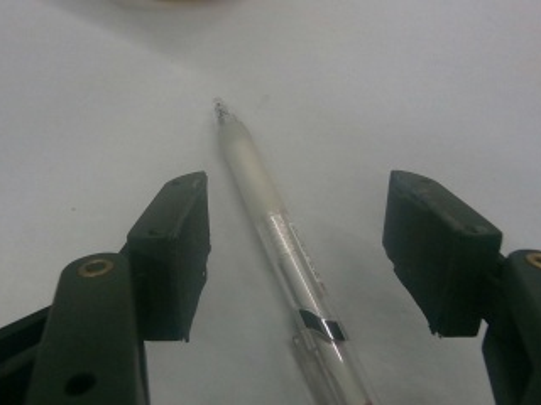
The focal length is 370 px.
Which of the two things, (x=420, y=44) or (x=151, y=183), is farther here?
(x=420, y=44)

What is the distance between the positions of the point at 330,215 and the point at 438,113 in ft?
0.231

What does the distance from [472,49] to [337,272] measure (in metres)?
0.133

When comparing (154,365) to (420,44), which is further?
(420,44)

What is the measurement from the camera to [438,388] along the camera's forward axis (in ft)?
0.360

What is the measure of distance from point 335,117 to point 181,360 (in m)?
0.109

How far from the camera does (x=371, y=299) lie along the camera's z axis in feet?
0.397

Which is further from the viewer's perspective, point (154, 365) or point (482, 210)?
point (482, 210)

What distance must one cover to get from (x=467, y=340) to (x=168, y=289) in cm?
9.8

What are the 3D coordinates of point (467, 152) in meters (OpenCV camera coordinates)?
(0.081, -0.020, 0.149)

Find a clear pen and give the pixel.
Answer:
(284,252)

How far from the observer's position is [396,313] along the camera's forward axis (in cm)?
11.9

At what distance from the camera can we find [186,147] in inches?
5.69

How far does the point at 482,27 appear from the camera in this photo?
183mm

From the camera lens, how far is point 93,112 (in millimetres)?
150

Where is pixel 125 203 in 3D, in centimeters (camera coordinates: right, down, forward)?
(-5.2, 0.0, 13.3)

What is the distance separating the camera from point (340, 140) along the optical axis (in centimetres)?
14.9

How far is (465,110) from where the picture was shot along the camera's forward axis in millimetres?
159
